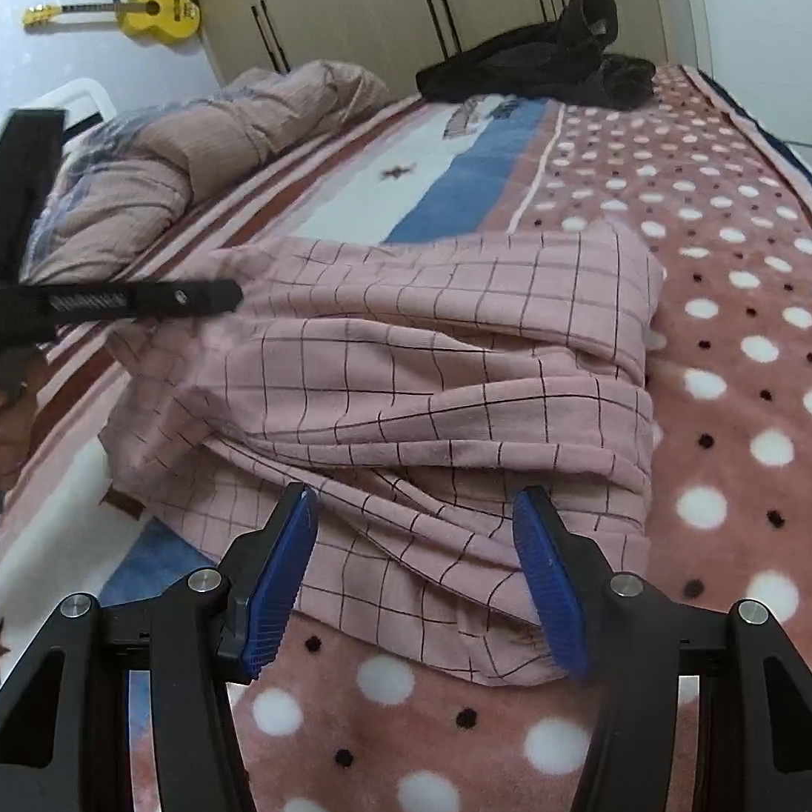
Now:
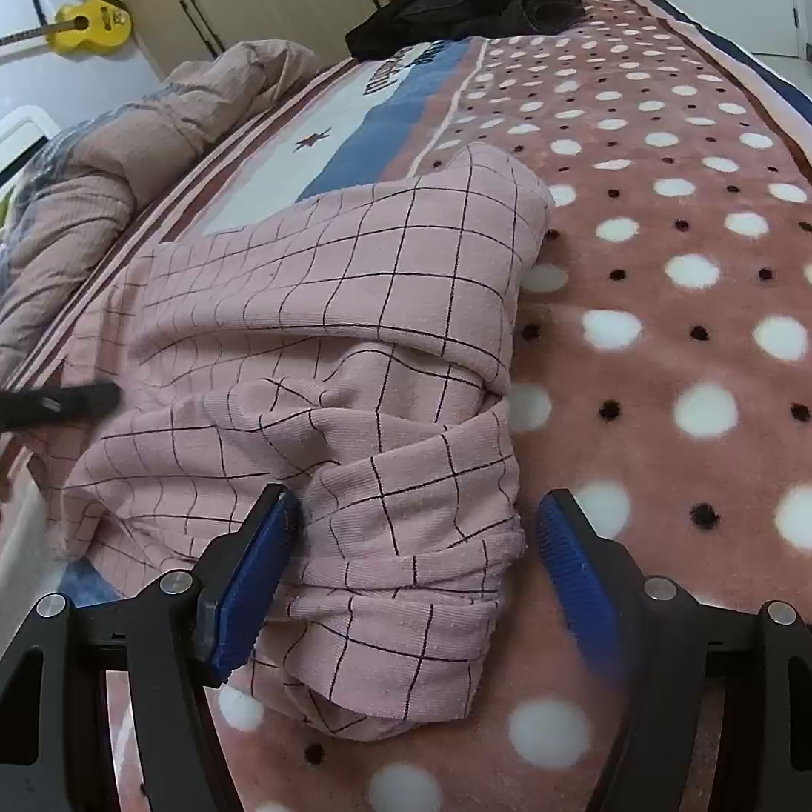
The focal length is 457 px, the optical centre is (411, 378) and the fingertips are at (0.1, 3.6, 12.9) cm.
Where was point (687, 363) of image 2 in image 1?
[759, 414]
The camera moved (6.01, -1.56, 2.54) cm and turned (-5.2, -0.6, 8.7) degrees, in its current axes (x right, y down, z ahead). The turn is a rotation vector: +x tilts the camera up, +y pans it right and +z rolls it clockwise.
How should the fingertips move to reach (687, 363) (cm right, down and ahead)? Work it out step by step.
Same point in image 1: (759, 414)
Lens distortion: too large to triangulate
Estimated depth ~ 12.0 cm
Right of the camera ~ 8.4 cm
Down from the camera ~ -0.4 cm
From the fingertips = (right, down, depth) - fingertips = (8.4, -0.4, 12.0) - (0.1, 3.6, 12.9) = (8.3, -4.0, -0.9) cm
Between the fingers? no
